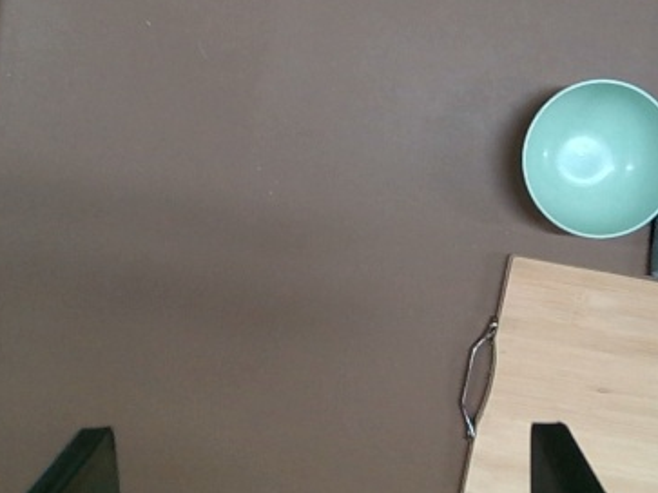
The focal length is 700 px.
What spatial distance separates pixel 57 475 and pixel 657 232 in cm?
59.9

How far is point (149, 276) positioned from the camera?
658 mm

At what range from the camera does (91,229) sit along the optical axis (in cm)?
65.6

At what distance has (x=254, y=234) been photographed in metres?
0.647

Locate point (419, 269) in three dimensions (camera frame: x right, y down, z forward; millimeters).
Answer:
(84, 20, 642)

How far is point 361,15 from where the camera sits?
61.1cm

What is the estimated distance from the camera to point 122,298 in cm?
66.3

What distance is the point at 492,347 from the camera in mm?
641

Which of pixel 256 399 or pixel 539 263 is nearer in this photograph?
pixel 539 263

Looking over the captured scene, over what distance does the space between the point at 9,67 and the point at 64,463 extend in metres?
0.590

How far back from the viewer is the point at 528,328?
0.633 m

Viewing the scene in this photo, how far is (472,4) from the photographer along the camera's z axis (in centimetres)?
60.4

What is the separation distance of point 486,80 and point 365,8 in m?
0.127

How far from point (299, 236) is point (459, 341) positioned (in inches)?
6.90

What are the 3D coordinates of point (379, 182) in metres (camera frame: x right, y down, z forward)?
(0.047, -0.059, 0.633)

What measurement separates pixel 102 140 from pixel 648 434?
56.5cm

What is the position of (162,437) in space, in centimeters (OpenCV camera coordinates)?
(-15.4, 17.6, 68.0)

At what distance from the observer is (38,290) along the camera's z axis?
0.668 metres

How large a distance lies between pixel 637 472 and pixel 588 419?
0.222ft

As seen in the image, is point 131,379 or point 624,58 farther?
point 131,379
